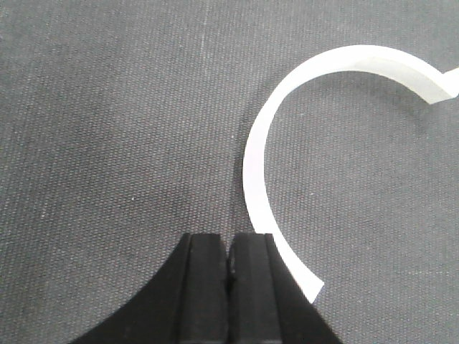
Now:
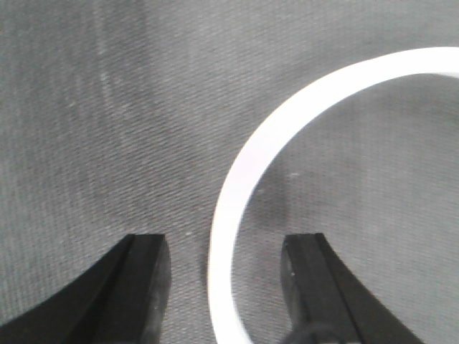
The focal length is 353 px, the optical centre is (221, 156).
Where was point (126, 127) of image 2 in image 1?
[210, 65]
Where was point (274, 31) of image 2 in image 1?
[299, 38]
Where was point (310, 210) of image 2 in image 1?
[308, 138]
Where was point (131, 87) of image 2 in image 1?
[219, 44]
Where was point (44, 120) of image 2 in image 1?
[163, 51]
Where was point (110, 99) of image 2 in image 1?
[204, 49]
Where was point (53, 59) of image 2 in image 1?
[177, 22]
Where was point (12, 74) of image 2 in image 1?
[151, 23]
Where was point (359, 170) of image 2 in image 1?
[338, 121]
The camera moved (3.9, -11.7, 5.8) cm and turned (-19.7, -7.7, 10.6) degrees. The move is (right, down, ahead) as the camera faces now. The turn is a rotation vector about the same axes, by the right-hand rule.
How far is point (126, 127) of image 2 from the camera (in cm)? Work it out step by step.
Same point in image 1: (210, 65)
Lens distortion: small
Without the rotation = (210, 65) rotated by (19.7, 7.7, -10.6) degrees = (228, -83)
Disparity in y = -83 − 127 = -210 px
Pixels from centre = -83 − 156 = -239 px
Depth = (focal length × move down − pixels from centre × move ahead) / disparity = (353 × (-11.7) − (-239) × 5.8) / (-210) = (-4130.1 − (-1386.2)) / (-210) = -2743.9 / (-210) = 13.1 cm
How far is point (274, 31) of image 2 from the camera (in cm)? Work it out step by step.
Same point in image 1: (299, 38)
Lens distortion: small
Without the rotation = (299, 38) rotated by (19.7, 7.7, -10.6) degrees = (331, -153)
Disparity in y = -153 − 31 = -184 px
Pixels from centre = -153 − 156 = -309 px
Depth = (focal length × move down − pixels from centre × move ahead) / disparity = (353 × (-11.7) − (-309) × 5.8) / (-184) = (-4130.1 − (-1792.2)) / (-184) = -2337.9 / (-184) = 12.7 cm
